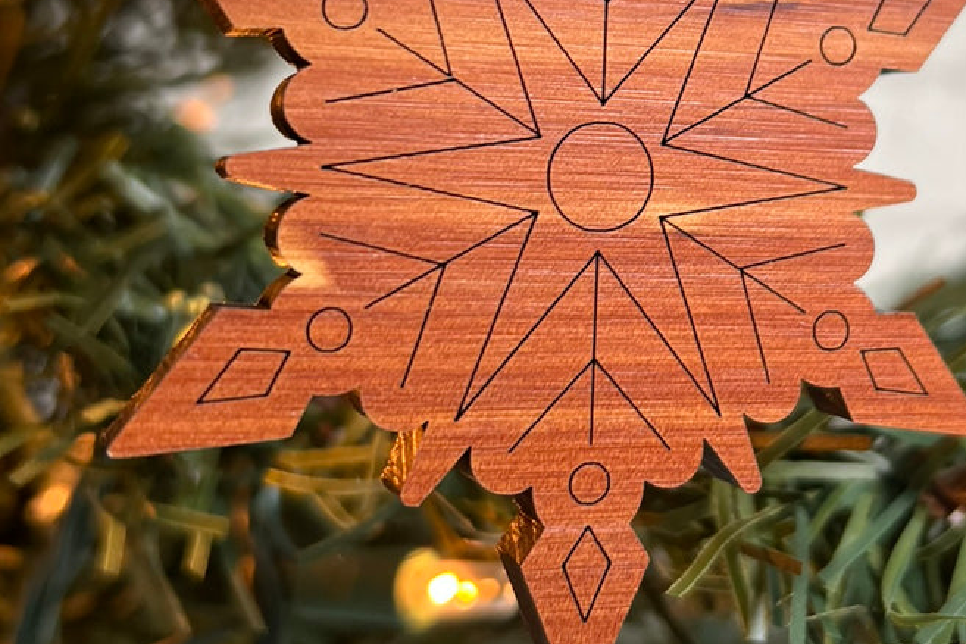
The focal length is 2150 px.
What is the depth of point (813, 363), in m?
0.193
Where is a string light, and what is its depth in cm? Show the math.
Position in the image: (450, 590)
Opposite edges: (394, 587), (513, 594)
Size in the image = sqrt((513 - 394)^2 + (594 - 587)^2) = 119 px
Actual size ≈ 1.2 cm
Distance from the camera = focal length * actual size / size in the image = 2150 * 1.2 / 119 = 21.7 cm
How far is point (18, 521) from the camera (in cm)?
22.1
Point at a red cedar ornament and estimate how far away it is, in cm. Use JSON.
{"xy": [559, 174], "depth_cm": 18.4}
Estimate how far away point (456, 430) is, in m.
0.180
